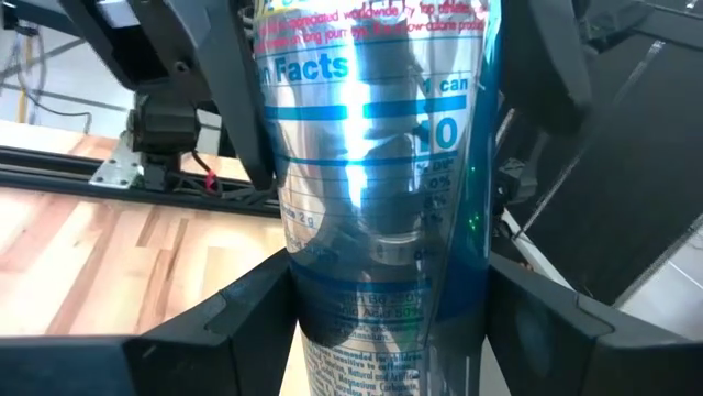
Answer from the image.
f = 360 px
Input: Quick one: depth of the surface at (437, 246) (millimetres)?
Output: 77
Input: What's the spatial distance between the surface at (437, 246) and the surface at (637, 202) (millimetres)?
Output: 2444
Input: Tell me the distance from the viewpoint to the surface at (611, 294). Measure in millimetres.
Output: 2050
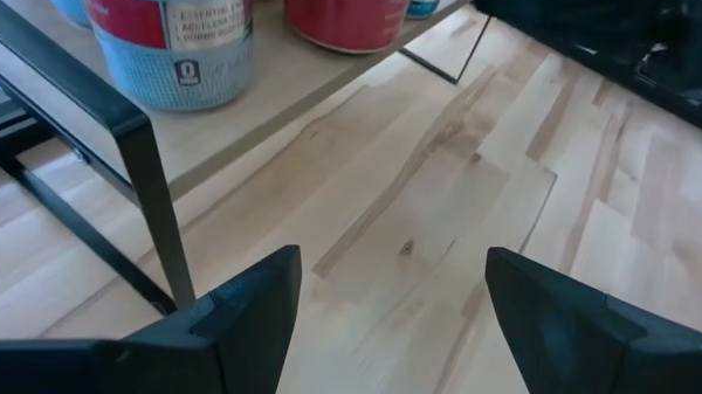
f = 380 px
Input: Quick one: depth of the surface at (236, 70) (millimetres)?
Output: 151
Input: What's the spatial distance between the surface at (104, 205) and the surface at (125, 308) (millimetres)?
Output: 85
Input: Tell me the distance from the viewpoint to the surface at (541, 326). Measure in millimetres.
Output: 79
